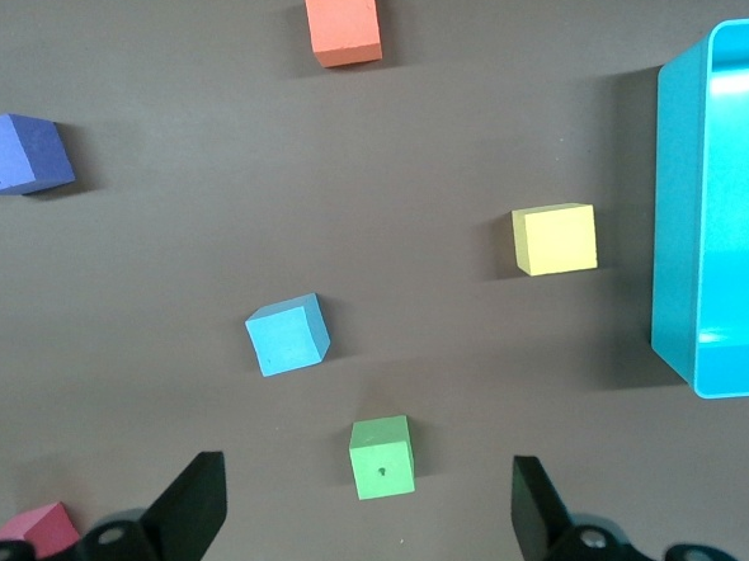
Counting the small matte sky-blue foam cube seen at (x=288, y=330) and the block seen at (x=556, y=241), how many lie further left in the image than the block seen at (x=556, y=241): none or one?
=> one
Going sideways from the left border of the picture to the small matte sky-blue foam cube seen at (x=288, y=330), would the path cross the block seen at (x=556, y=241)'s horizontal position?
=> no
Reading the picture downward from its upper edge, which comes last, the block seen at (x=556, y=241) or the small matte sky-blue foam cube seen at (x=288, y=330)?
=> the small matte sky-blue foam cube
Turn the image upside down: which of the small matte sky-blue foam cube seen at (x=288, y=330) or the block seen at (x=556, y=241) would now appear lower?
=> the block
